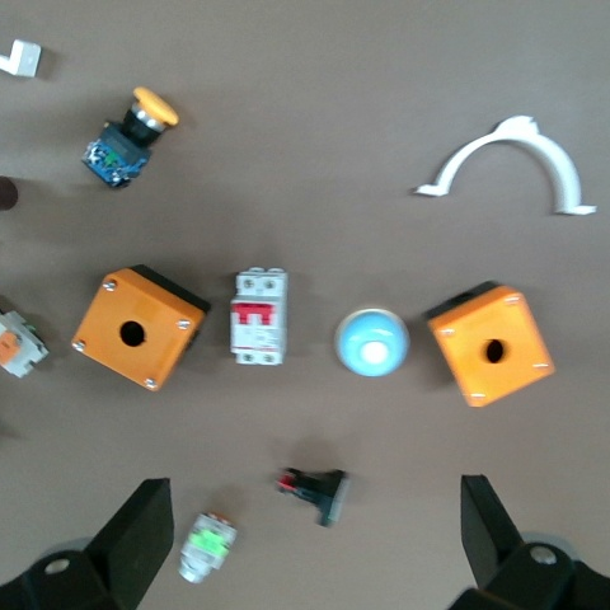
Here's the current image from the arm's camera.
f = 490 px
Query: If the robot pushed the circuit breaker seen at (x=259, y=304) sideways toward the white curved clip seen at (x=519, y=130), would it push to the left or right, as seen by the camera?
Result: right
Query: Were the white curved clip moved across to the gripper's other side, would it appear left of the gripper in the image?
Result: yes
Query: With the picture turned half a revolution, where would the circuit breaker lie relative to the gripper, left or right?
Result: right
